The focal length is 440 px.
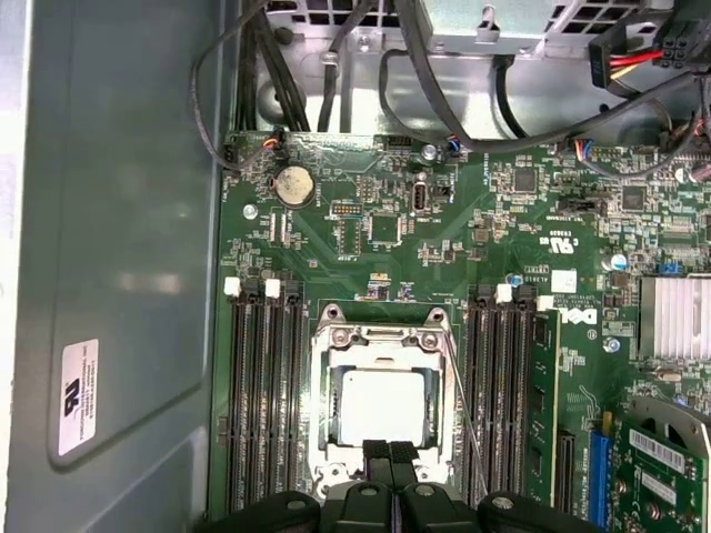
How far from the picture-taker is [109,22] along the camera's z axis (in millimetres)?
133

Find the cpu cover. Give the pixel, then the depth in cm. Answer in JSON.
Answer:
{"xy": [383, 335], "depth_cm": 22.7}

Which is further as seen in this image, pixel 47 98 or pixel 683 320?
pixel 683 320

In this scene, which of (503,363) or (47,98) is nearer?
(47,98)

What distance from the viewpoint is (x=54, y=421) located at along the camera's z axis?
0.382 feet

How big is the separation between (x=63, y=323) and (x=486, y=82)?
23.5 centimetres

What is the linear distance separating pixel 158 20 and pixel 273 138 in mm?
69

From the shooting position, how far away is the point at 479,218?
0.234 m

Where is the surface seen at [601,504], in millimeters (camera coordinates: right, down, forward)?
(125, 118, 220)

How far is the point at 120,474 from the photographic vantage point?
0.491 ft

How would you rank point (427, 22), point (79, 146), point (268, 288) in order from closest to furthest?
point (79, 146)
point (427, 22)
point (268, 288)

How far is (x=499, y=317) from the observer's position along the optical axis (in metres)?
0.229

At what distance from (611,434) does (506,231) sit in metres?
0.115

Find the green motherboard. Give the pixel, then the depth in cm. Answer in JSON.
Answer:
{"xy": [368, 239], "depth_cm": 23.5}

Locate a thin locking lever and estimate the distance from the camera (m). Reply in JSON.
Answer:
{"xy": [467, 416], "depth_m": 0.227}

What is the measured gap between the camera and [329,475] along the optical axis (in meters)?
0.227

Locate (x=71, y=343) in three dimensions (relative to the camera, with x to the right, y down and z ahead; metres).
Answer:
(-0.080, 0.020, 0.122)

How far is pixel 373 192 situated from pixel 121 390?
0.150 m

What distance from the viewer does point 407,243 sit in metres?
0.235

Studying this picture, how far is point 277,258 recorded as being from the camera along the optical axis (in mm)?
235
